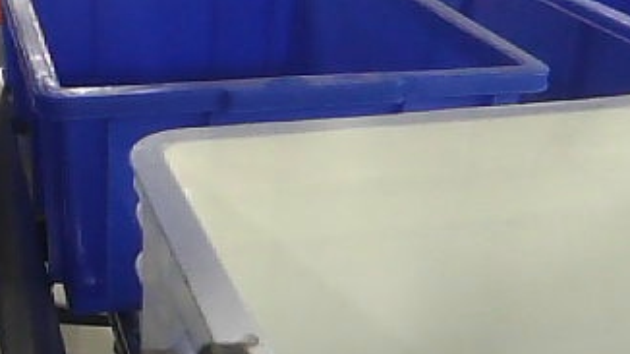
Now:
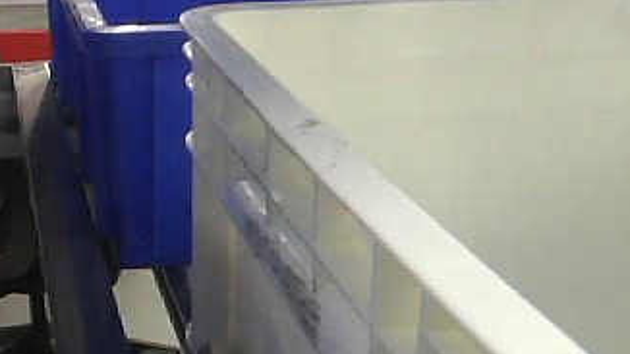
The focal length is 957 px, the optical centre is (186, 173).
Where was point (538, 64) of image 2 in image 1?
[477, 177]
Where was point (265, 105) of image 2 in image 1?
[211, 298]
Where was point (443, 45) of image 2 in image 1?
[387, 162]
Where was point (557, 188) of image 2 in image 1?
[492, 289]
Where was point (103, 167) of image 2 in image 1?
[56, 219]
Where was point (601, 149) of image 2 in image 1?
[535, 252]
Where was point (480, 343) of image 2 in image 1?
out of view
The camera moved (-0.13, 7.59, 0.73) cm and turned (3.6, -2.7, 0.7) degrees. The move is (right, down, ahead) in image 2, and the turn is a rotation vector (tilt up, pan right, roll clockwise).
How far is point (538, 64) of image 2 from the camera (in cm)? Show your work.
Same point in image 1: (477, 177)
Lens distortion: small
Without the rotation = (477, 177) rotated by (-3.6, 2.7, -0.7) degrees = (528, 234)
Shift in y = 234 - 64 = 170 px
Pixels from centre = 234 - 173 = 61 px
Depth = (focal length × move down - pixels from centre × move ahead) / shift = (957 × 7.59 - 61 × 0.73) / 170 = (7263.63 - 44.53) / 170 = 7219.1 / 170 = 42.5 cm
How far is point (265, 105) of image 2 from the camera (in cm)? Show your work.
Same point in image 1: (211, 298)
Lens distortion: small
Without the rotation = (211, 298) rotated by (-3.6, 2.7, -0.7) degrees = (259, 360)
Shift in y = 360 - 105 = 255 px
Pixels from centre = 360 - 173 = 187 px
Depth = (focal length × move down - pixels from centre × move ahead) / shift = (957 × 7.59 - 187 × 0.73) / 255 = (7263.63 - 136.51) / 255 = 7127.12 / 255 = 27.9 cm
